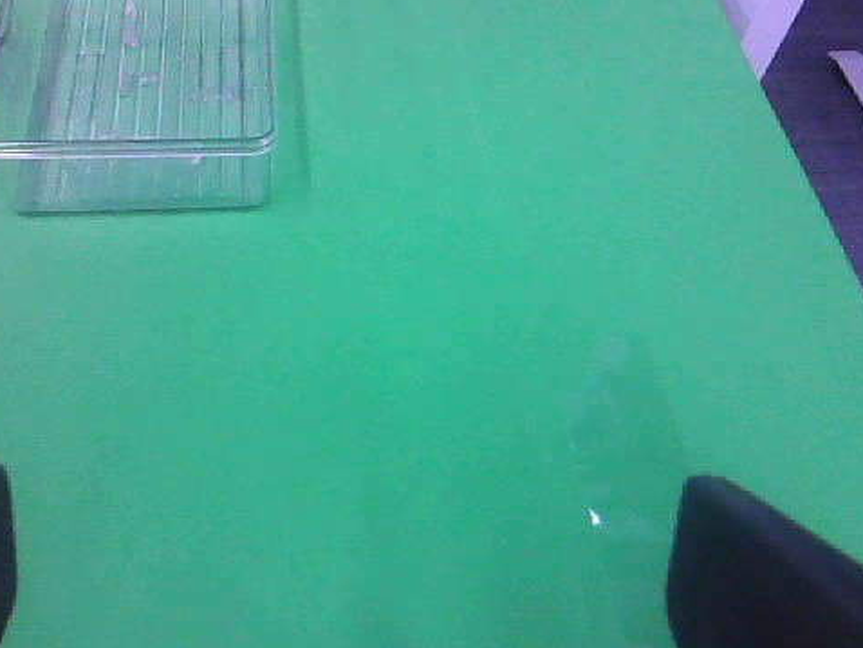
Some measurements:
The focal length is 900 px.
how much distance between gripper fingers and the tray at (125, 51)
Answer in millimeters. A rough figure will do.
426 millimeters away.

